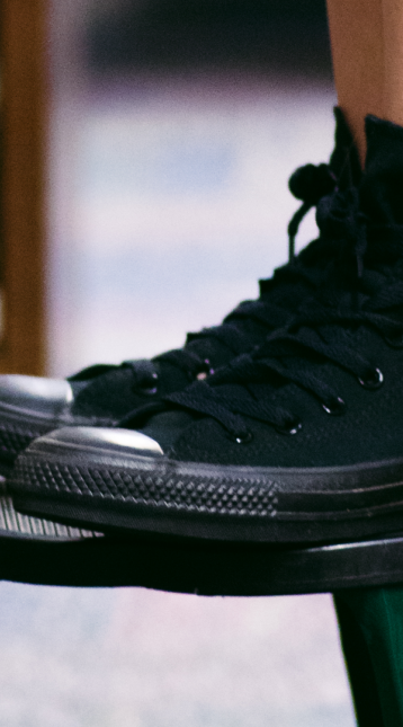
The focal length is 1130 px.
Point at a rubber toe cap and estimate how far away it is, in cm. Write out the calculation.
Position in the image: (99, 441)
Endpoints: (35, 440), (159, 444)
Span in the image = √((159 - 35)² + (444 - 440)²) = 124 px
Physical span ≈ 4.8 cm
Distance from the camera = focal length · physical span / span in the image = 1130 · 4.8 / 124 = 43.7 cm
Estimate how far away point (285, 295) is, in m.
0.52
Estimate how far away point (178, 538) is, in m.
0.42
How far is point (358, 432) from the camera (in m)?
0.45
